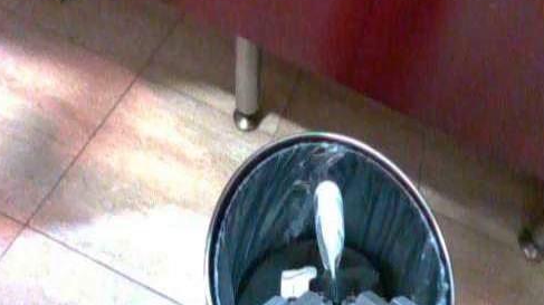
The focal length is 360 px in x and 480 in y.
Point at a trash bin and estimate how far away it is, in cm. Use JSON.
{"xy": [304, 161], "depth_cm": 38.3}
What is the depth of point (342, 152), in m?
0.37
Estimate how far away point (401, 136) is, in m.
0.81
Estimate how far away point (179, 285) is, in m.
0.59
